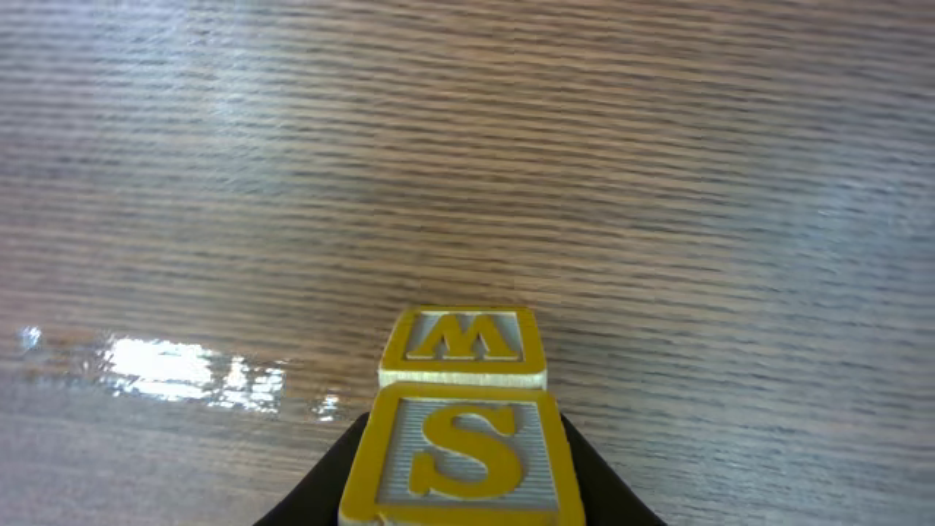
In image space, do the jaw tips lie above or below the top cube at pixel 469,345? below
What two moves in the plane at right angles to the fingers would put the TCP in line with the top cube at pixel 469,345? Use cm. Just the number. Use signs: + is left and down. -0.1, -1.8
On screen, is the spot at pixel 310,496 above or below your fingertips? below
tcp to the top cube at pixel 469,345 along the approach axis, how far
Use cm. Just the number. 0.6
